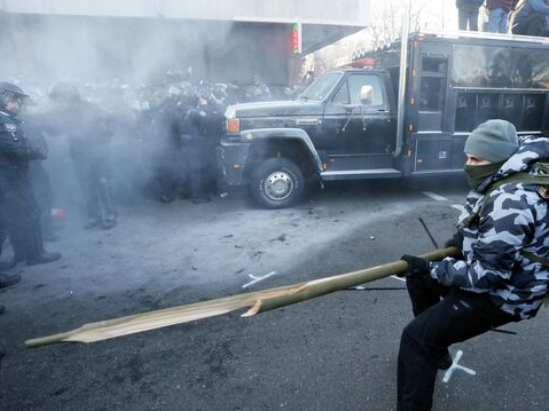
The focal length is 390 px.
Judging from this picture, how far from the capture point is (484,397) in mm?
2304

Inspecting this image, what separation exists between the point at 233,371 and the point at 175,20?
1295 centimetres

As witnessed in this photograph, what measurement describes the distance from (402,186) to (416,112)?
1.91 metres

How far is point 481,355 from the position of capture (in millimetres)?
2672

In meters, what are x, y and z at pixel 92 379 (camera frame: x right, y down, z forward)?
(-1.21, 1.17, 2.78)

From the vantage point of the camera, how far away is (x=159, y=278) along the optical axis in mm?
4220

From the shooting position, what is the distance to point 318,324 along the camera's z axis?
10.5 feet

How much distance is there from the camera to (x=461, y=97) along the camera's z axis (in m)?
6.55

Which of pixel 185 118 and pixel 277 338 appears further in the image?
pixel 185 118

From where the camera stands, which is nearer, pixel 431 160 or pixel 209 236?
pixel 209 236

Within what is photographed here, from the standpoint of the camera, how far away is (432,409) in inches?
89.6

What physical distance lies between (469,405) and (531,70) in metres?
6.68

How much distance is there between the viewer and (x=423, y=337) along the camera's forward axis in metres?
1.88

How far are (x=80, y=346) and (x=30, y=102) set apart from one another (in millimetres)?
3274

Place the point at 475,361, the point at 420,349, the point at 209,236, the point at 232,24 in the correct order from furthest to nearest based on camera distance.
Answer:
the point at 232,24 → the point at 209,236 → the point at 475,361 → the point at 420,349

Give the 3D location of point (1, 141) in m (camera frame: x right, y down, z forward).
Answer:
(-2.80, -0.66, 4.37)

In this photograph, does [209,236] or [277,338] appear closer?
[277,338]

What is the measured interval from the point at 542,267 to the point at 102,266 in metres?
4.32

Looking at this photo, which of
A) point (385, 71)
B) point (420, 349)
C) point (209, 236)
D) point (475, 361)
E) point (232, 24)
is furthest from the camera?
point (232, 24)

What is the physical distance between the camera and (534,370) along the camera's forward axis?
8.19 ft

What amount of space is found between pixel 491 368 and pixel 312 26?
566 inches

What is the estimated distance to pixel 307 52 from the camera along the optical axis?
70.1 ft

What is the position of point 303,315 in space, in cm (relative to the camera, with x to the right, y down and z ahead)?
(25, 94, 336)
